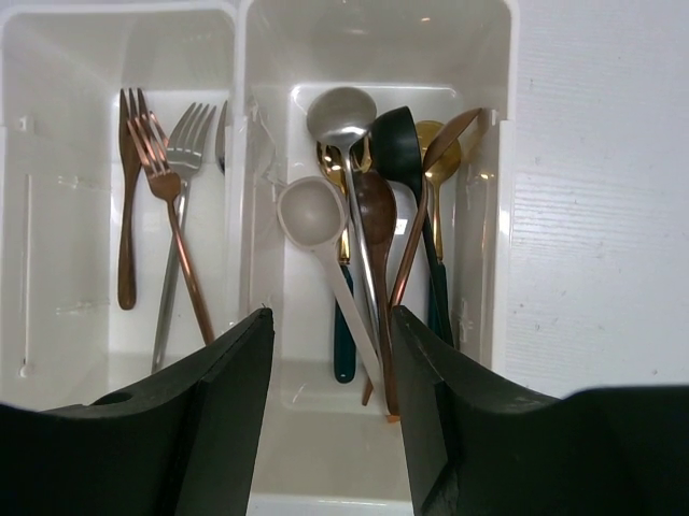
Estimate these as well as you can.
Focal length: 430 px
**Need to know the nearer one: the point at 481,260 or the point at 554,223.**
the point at 481,260

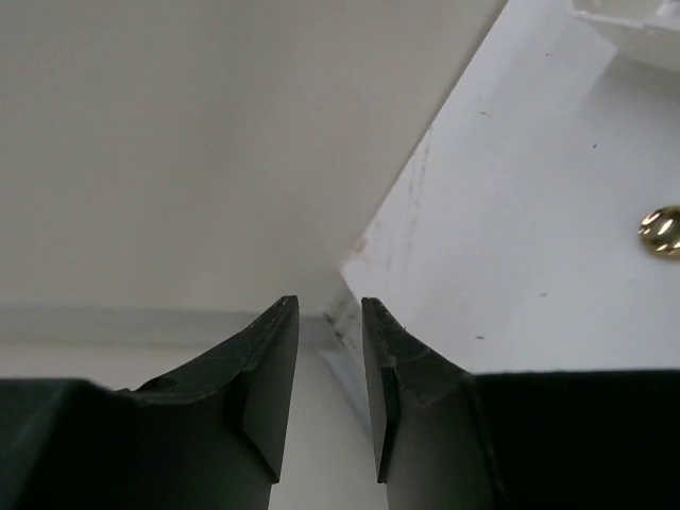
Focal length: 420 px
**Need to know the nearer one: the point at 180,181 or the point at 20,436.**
the point at 20,436

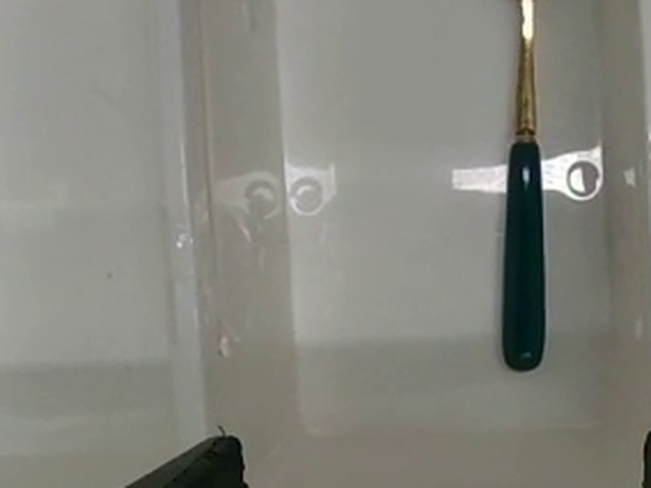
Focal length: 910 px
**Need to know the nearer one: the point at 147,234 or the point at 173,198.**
the point at 173,198

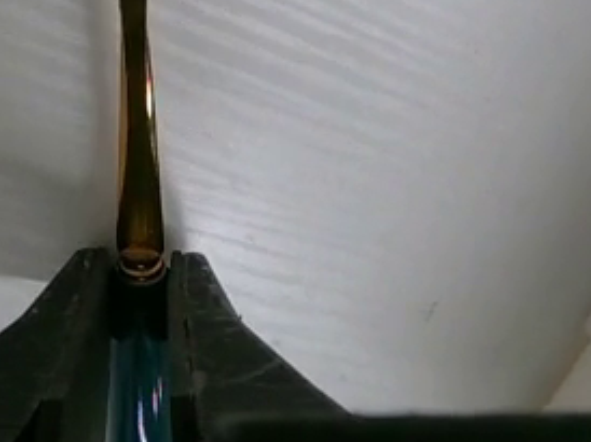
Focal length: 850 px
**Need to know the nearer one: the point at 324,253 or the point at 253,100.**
the point at 253,100

